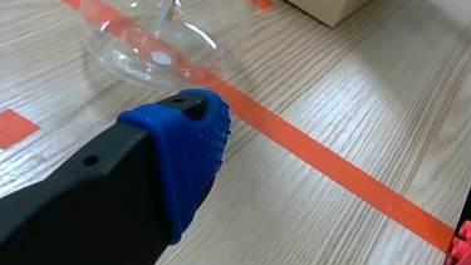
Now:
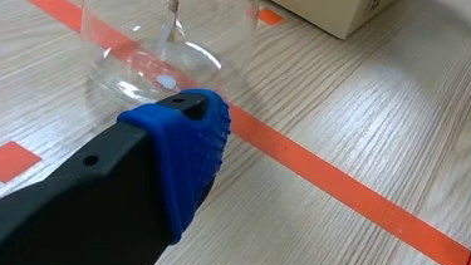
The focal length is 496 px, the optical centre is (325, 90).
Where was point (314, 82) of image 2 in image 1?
[305, 66]
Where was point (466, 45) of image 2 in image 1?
[448, 39]
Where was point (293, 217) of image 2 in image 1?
[287, 193]
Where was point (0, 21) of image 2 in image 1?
out of view
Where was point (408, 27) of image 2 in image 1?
[394, 18]
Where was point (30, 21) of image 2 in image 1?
out of view
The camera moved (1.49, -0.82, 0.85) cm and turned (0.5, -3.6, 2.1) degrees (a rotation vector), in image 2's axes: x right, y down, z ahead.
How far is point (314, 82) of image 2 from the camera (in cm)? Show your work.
In image 1: (305, 66)
Lens distortion: small
With the camera's turn undone = (305, 66) rotated by (-0.5, 3.6, -2.1) degrees = (335, 71)
Disparity in x = 335 - 314 = 21 px
Pixels from centre = 335 - 325 = 10 px
Depth = (focal length × move right - pixels from centre × move ahead) / disparity = (496 × 1.49 - 10 × 0.85) / 21 = (739.04 - 8.5) / 21 = 730.54 / 21 = 34.8 cm
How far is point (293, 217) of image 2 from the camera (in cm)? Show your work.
In image 1: (287, 193)
Lens distortion: small
With the camera's turn undone = (287, 193) rotated by (-0.5, 3.6, -2.1) degrees = (322, 198)
Disparity in x = 322 - 293 = 29 px
Pixels from centre = 322 - 325 = -3 px
Depth = (focal length × move right - pixels from centre × move ahead) / disparity = (496 × 1.49 - (-3) × 0.85) / 29 = (739.04 - (-2.55)) / 29 = 741.59 / 29 = 25.6 cm
